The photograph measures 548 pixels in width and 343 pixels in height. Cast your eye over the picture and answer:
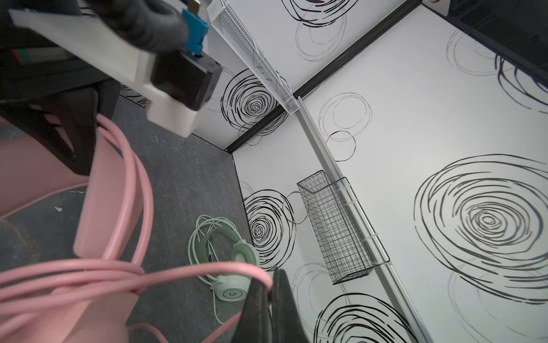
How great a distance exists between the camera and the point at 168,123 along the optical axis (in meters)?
0.123

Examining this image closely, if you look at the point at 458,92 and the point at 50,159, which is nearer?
the point at 50,159

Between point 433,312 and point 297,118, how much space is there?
0.746m

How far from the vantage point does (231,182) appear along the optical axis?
0.856 metres

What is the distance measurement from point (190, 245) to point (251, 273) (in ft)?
1.701

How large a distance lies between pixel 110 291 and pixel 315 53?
0.862m

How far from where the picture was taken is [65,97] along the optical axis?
0.383 feet

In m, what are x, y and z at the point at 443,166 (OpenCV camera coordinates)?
(0.500, -0.009, 0.545)

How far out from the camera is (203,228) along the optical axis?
1.990 ft

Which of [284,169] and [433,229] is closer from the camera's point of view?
[433,229]

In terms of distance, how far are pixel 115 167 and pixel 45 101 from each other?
5.0 cm

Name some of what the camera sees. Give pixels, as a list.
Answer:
- pink cable (118,267)

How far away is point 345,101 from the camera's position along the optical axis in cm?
76.7

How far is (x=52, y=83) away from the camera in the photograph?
0.106 meters

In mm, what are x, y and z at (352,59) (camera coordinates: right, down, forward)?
(354, -432, 798)

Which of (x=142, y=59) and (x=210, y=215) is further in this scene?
(x=210, y=215)

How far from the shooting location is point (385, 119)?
0.665 m

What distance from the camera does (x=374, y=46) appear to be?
0.761m
